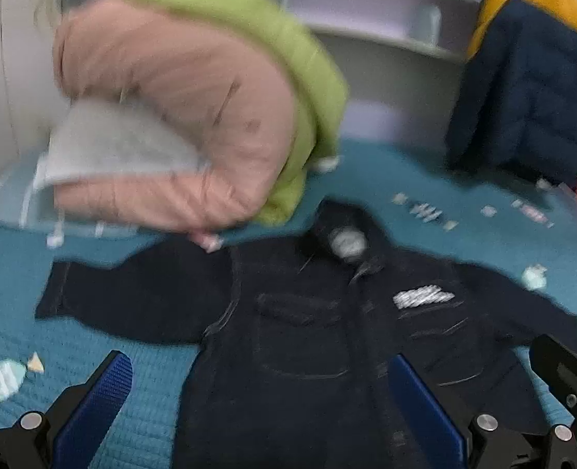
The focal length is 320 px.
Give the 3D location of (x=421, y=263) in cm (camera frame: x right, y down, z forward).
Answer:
(22.9, 4.5, 51.1)

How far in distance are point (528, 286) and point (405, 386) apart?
597mm

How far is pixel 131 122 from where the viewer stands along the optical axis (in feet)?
1.595

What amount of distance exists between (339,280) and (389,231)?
19.1cm

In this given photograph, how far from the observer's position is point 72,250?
45.8 cm

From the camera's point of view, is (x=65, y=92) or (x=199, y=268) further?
(x=65, y=92)

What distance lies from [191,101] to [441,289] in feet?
1.623

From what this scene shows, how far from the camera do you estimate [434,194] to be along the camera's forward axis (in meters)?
0.759

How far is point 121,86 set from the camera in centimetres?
46.6

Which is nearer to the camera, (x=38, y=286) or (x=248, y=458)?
(x=248, y=458)

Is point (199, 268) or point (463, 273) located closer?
point (199, 268)

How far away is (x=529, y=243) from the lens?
2.069ft

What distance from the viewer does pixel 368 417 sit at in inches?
11.40

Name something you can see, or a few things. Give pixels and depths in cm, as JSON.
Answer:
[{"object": "teal bed cover", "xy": [2, 345], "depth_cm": 28.2}, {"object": "dark denim jacket", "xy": [302, 397], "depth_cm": 30.2}, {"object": "white pillow", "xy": [105, 148], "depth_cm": 47.5}]

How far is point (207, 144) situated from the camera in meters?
0.497

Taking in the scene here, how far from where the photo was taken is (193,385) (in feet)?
0.976

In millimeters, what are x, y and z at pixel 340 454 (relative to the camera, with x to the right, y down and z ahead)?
(56, 212, 253)

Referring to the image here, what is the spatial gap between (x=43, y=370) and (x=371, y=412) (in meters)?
0.392
